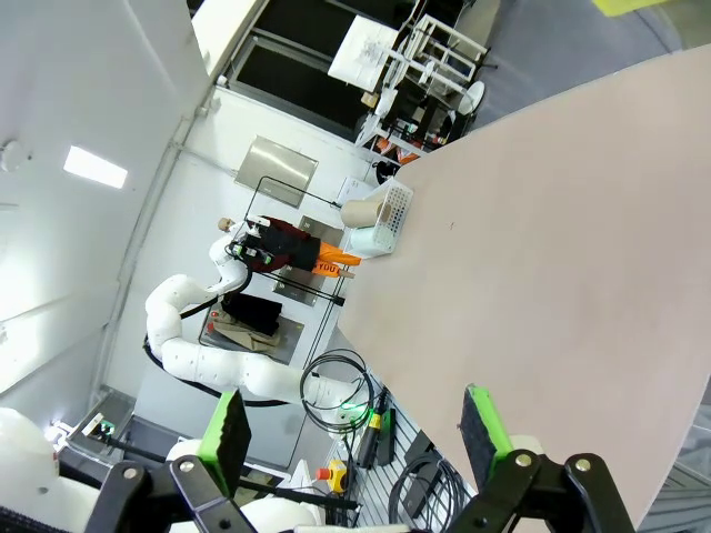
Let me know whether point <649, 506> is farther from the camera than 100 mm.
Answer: Yes
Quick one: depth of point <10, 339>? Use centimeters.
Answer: 193.5 cm
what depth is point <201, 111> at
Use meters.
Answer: 4.135 m
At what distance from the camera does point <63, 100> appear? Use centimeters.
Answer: 168.8 cm
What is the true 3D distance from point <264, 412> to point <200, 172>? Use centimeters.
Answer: 284.2 cm
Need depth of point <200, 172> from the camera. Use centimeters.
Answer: 424.9 cm
